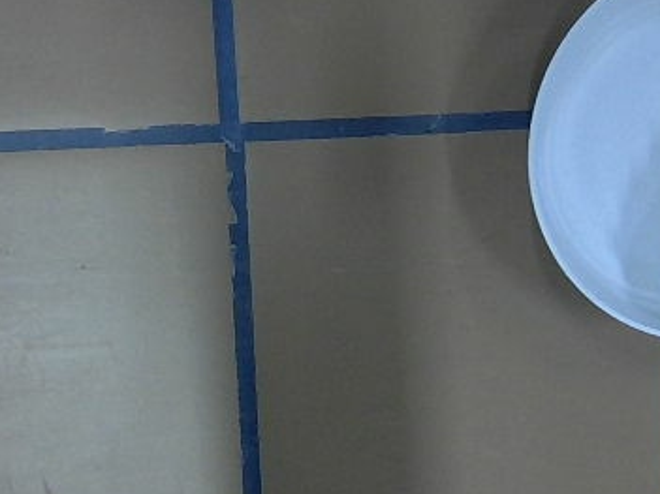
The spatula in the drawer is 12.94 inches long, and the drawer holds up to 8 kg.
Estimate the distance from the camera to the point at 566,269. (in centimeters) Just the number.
45
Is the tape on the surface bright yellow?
No, the tape is blue.
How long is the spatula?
12.94 inches
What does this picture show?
A round white dish sits at the right edge of a brownish surface marked with two crossing strips of blue tape.
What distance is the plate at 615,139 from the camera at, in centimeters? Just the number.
47
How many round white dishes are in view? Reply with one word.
One
